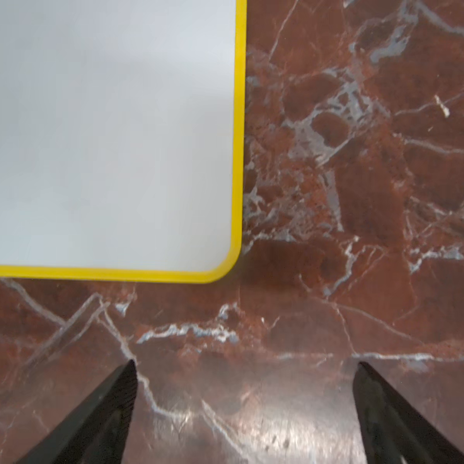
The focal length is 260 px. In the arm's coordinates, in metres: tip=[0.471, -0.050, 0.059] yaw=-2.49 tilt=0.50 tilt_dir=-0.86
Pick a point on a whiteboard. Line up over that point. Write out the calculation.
Whiteboard: pixel (57, 116)
Spot straight below the gripper: (242, 333)
Error right in the image ~ -0.100 m
Error up in the image ~ 0.110 m
Image right, in the arm's axes = (cos(yaw), sin(yaw)) = (cos(-2.49), sin(-2.49)) = (-0.795, -0.606)
Image up, in the arm's axes = (-sin(yaw), cos(yaw)) = (0.606, -0.795)
Move = error right * image right + error up * image up = -0.100 * (-0.795, -0.606) + 0.110 * (0.606, -0.795) = (0.146, -0.027) m
Target = tip + move = (0.471, -0.050) + (0.146, -0.027) = (0.617, -0.077) m
Distance to move = sqrt(0.146**2 + (-0.027)**2) = 0.148 m
Lined up before moving (within 0.02 m)? 0.148 >= 0.02, so no
